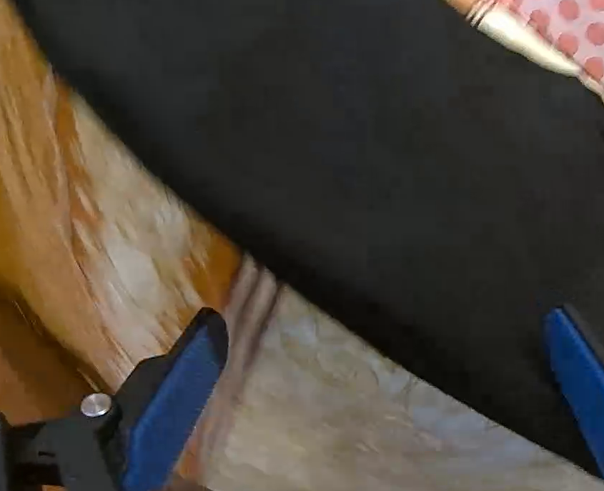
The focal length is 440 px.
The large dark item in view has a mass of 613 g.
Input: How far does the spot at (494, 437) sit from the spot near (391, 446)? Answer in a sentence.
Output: That's roughly 4.0 centimetres.
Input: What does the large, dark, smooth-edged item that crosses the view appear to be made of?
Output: It appears to be made of fabric or a similar soft, matt material.
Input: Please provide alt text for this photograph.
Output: A blurred close view from a gripper shows a large dark item with a curved edge above a mottled, pale and orange-brown surface.
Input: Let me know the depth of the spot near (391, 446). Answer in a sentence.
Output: I'd say 14.3 centimetres.
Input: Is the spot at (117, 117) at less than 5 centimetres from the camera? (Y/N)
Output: N
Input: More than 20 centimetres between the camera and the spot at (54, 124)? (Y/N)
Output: N
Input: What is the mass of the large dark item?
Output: The mass of the large dark item is 613 g.
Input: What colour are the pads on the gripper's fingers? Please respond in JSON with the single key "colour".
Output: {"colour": "blue"}
